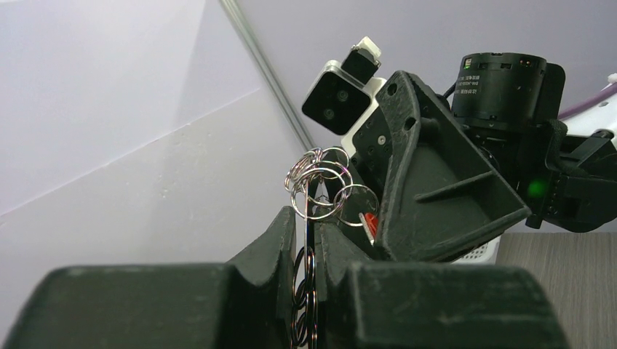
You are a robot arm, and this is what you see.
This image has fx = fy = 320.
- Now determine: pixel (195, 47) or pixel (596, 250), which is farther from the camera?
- pixel (195, 47)
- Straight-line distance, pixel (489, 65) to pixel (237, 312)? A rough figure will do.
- approx. 244 millimeters
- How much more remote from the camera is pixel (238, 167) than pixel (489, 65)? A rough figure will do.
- approx. 649 millimeters
